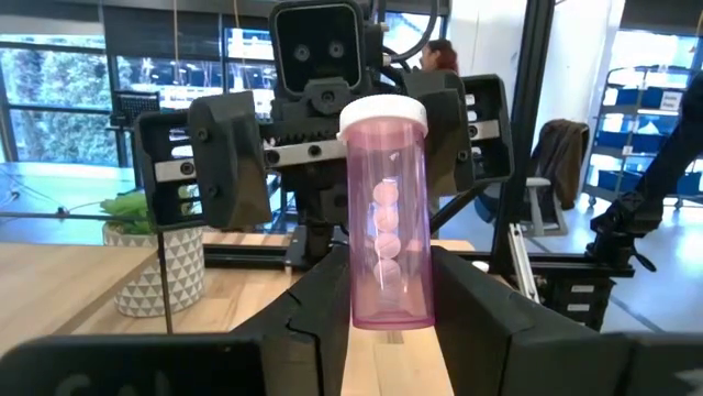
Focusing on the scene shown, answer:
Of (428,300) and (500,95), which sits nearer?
(428,300)

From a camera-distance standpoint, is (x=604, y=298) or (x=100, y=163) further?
(x=100, y=163)

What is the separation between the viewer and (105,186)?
11.929 ft

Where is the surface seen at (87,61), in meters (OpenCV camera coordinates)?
(-2.724, -1.425, 3.576)

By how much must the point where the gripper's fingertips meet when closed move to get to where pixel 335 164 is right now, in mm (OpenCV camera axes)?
(-20, -38, 73)

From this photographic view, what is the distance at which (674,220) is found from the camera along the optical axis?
4.068 metres

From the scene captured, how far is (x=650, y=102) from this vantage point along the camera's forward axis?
379.6 centimetres

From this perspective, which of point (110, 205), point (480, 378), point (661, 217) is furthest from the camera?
point (661, 217)

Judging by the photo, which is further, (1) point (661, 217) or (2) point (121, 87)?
(2) point (121, 87)

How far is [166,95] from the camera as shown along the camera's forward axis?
12.055 feet

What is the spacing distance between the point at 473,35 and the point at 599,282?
3608 mm

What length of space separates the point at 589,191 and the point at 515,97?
160.46 inches

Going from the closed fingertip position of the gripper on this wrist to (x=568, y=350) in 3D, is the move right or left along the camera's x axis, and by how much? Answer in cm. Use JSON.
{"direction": "right", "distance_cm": 1.7}

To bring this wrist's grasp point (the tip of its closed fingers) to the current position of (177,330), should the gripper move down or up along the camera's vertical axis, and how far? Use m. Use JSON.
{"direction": "down", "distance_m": 0.157}

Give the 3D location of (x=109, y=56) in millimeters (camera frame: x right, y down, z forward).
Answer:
(-2494, -1466, 3568)

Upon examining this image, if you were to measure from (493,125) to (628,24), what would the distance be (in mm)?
4952

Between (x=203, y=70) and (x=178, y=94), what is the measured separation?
35.8 centimetres

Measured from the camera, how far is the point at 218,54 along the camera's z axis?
11.877 ft

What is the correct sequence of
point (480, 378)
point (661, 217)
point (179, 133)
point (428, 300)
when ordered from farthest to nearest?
point (661, 217)
point (179, 133)
point (428, 300)
point (480, 378)

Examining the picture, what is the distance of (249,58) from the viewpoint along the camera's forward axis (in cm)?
364.6

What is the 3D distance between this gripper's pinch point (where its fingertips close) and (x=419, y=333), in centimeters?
44.0

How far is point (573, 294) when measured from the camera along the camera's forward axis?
71.6cm

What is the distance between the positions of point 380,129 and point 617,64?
486.0 centimetres

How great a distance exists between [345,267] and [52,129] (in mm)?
4868

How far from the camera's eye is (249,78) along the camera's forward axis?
3.677 m

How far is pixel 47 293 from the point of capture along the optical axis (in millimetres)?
285

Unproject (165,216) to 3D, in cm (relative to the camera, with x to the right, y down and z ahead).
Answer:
(-8.9, 0.7, 16.7)
